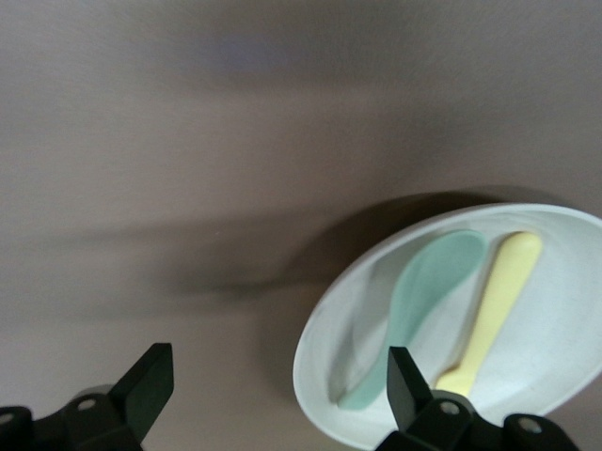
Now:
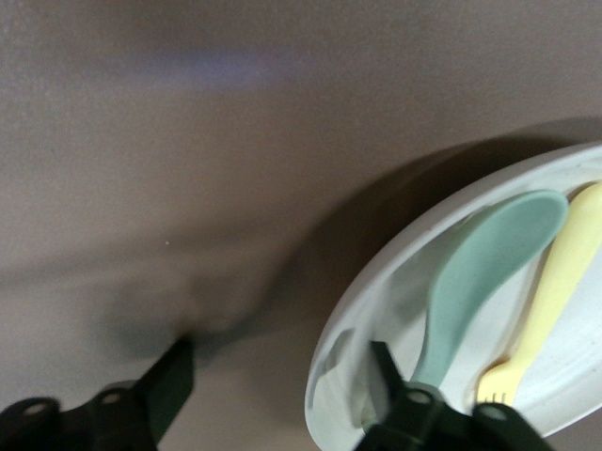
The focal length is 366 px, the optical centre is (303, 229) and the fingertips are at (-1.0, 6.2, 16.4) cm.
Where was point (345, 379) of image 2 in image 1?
[326, 358]
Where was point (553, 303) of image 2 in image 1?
[491, 322]
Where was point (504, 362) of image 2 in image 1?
[456, 368]
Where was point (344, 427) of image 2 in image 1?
[323, 400]
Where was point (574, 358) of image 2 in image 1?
[516, 376]
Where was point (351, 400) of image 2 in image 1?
[330, 378]
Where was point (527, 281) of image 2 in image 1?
[472, 301]
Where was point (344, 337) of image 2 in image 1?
[328, 320]
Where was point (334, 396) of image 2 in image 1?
[317, 373]
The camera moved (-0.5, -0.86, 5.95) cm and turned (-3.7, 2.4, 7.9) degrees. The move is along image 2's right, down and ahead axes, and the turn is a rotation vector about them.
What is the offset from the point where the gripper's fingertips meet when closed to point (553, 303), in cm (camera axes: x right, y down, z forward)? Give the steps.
Match in image 1: (491, 322)
Lens distortion: small
With the camera's turn undone = (491, 322) rotated by (3.7, -2.4, -7.9) degrees = (479, 271)
Shift in x = 479 - 553 = -74 px
Pixels from centre = 479 - 303 = 176 px
Depth = (focal length × move right - pixels from centre × move ahead) / shift = (366 × (-0.5) - 176 × 5.95) / (-74) = (-183 - 1047.2) / (-74) = -1230.2 / (-74) = 16.6 cm
Right of the camera ≈ 11.5 cm
Down from the camera ≈ 3.4 cm
Offset = (right, down, depth) - fingertips = (11.5, 3.4, 16.6) - (-1.0, 6.2, 16.4) = (12.5, -2.8, 0.2) cm
Between the fingers? no
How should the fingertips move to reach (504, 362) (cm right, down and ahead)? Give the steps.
Match in image 1: (456, 368)
Lens distortion: small
With the camera's turn undone = (456, 368) rotated by (3.7, -2.4, -7.9) degrees = (451, 319)
Shift in x = 451 - 504 = -53 px
Pixels from centre = 451 - 303 = 148 px
Depth = (focal length × move right - pixels from centre × move ahead) / shift = (366 × (-0.5) - 148 × 5.95) / (-53) = (-183 - 880.6) / (-53) = -1063.6 / (-53) = 20.1 cm
Right of the camera ≈ 11.2 cm
Down from the camera ≈ 7.4 cm
Offset = (right, down, depth) - fingertips = (11.2, 7.4, 20.1) - (-1.0, 6.2, 16.4) = (12.2, 1.2, 3.7) cm
Between the fingers? no
